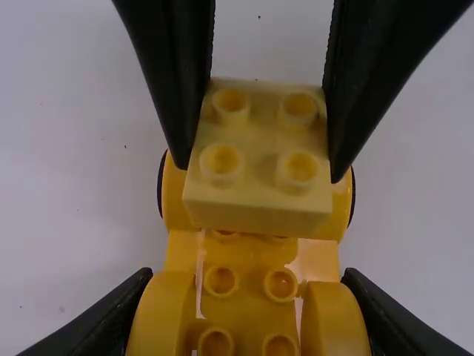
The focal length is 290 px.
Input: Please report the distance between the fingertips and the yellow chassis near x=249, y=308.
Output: 15mm
